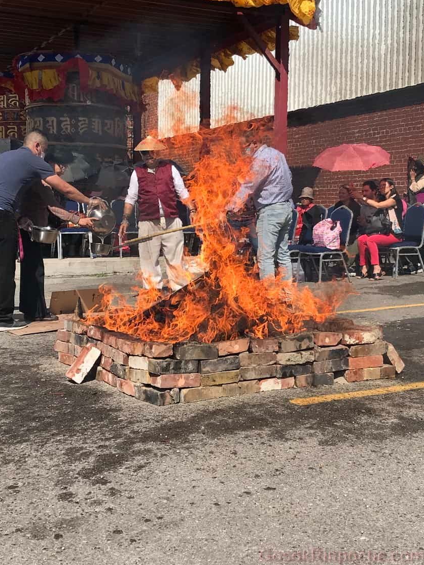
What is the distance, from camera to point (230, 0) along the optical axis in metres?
9.25

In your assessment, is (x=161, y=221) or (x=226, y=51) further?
(x=226, y=51)

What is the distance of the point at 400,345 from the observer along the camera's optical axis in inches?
250

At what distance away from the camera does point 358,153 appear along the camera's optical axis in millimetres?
14126

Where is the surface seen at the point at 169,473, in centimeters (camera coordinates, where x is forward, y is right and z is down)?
(332, -22, 98)

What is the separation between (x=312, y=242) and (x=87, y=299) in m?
6.02

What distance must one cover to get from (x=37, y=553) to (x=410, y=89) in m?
14.3

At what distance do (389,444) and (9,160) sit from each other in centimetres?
483

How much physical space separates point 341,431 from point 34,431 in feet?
6.13

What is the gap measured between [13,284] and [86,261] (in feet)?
17.7

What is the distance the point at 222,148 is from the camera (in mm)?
6501

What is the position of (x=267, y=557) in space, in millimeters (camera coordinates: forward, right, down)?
(2521, 213, 1065)

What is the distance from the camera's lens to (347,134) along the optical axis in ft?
54.3

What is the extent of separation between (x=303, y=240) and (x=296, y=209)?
134 centimetres

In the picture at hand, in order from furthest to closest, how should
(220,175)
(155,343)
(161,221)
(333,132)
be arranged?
(333,132) > (161,221) > (220,175) > (155,343)

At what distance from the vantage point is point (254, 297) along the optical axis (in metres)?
5.26

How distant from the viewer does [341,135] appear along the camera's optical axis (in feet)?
54.9

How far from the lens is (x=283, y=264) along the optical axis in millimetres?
7536

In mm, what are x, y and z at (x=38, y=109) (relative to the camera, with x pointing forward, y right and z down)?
(13650, -3663, -3652)

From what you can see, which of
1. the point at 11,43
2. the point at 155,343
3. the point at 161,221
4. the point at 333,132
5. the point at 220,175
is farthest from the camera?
the point at 333,132

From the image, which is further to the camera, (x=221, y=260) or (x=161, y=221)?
(x=161, y=221)

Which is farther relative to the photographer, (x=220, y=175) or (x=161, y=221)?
(x=161, y=221)

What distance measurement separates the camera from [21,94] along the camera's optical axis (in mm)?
14430
